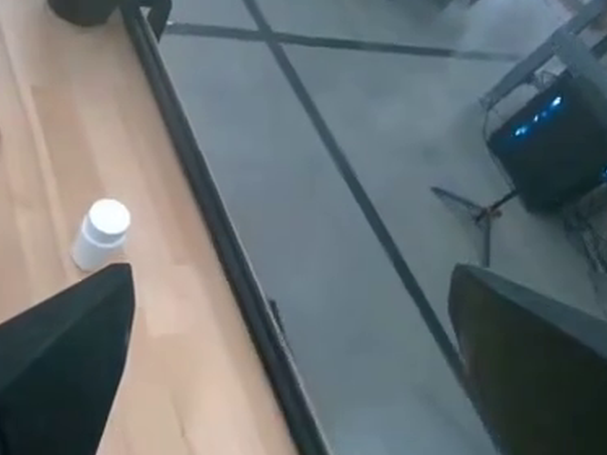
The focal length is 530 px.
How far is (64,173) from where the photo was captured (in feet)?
1.70

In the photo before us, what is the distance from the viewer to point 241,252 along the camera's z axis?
0.57 meters

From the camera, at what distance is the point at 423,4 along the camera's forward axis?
12.095 ft

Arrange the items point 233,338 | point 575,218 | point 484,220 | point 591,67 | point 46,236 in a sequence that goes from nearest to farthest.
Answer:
1. point 46,236
2. point 233,338
3. point 484,220
4. point 591,67
5. point 575,218

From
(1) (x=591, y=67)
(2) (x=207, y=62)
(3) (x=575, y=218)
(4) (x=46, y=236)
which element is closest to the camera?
(4) (x=46, y=236)

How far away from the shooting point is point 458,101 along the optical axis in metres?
3.12

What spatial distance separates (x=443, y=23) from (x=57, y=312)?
395.7 centimetres

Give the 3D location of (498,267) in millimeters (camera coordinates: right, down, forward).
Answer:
(853, 173, 2459)

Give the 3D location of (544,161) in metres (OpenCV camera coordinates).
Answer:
(1.192, -0.335, 2.780)

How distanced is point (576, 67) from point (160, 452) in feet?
9.62

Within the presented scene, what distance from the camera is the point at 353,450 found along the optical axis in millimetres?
1574

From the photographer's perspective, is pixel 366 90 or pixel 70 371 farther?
pixel 366 90

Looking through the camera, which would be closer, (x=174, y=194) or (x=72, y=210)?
(x=72, y=210)

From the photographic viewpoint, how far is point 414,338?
194.7 centimetres

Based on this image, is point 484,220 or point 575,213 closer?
point 484,220

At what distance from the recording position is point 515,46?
13.228ft

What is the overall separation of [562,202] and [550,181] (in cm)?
18.9

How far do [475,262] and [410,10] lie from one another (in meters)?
1.94

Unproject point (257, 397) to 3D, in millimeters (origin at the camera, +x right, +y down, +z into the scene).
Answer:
(-46, 163, 509)

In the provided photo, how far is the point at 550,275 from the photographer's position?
2.65 m

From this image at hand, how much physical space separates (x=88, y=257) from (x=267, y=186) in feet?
4.93

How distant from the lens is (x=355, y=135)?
2.41 meters

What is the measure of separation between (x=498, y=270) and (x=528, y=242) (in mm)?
359
